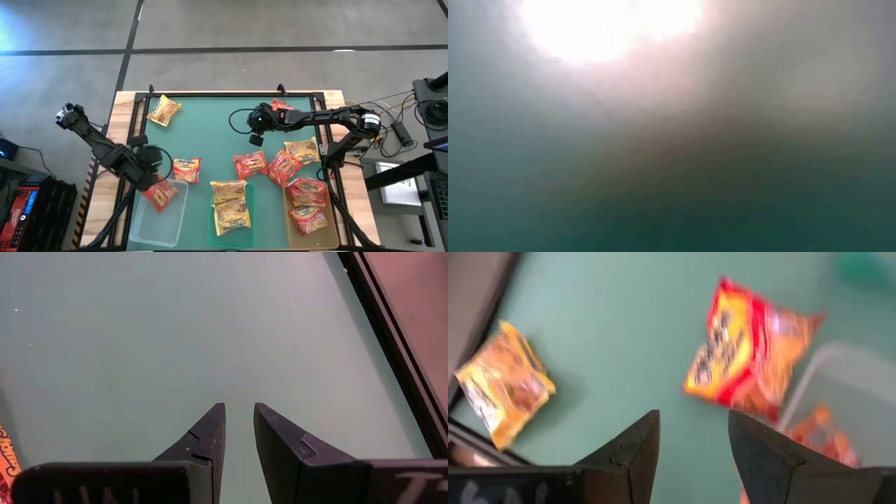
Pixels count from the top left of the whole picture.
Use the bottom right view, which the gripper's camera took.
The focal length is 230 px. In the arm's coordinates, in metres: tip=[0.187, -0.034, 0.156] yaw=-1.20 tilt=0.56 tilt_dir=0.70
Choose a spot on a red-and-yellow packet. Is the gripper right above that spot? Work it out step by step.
Red-and-yellow packet: at (749, 343)
Spot straight below the gripper: (710, 420)
Error right in the image ≈ 0.043 m
Error up in the image ≈ 0.079 m
Image right, in the arm's axes = (cos(yaw), sin(yaw)) = (cos(-1.20), sin(-1.20)) = (0.362, -0.932)
Image up, in the arm's axes = (-sin(yaw), cos(yaw)) = (0.932, 0.362)
Move = error right * image right + error up * image up = 0.043 * (0.362, -0.932) + 0.079 * (0.932, 0.362) = (0.089, -0.011) m
New position = tip + move = (0.187, -0.034) + (0.089, -0.011) = (0.276, -0.045) m
Distance to move = sqrt(0.089^2 + (-0.011)^2) = 0.090 m
Lined up (within 0.02 m)? 0.090 >= 0.02, so no
